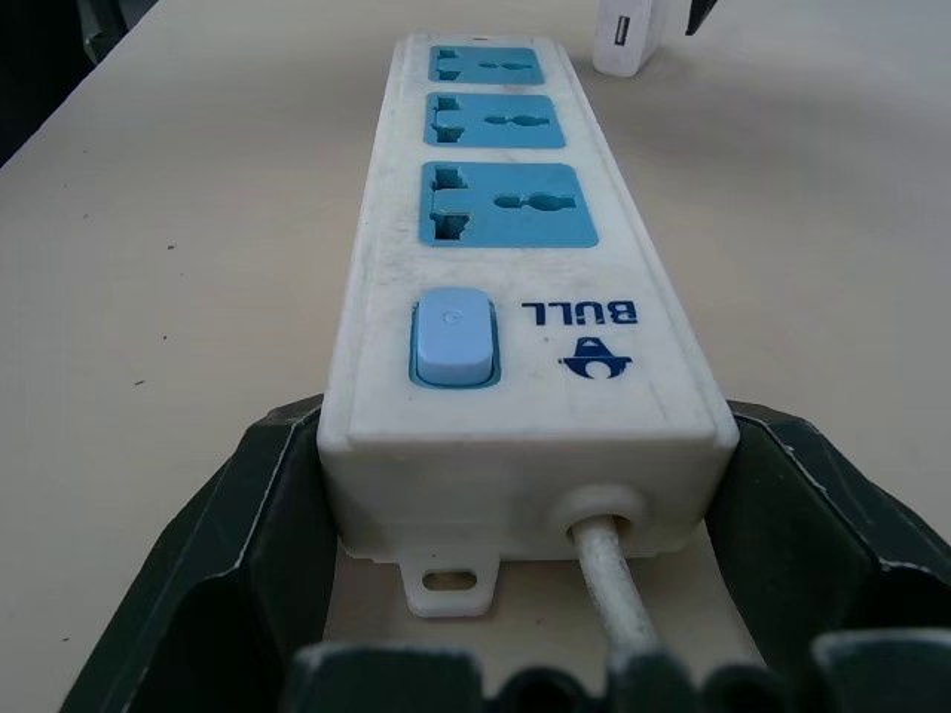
**Question:** which one is shorter in length in real life, the power strip near column 523, row 392 or the pale blue switch near column 453, row 315?
**Answer:** pale blue switch

**Question:** the spot where the pale blue switch near column 453, row 315 is: what camera-relative move (left/right, up/down, forward/back) gets the power strip near column 523, row 392 there? Measure in cm. Count left and down and forward as positive.
**Answer:** [+0.9, -1.0, +0.5]

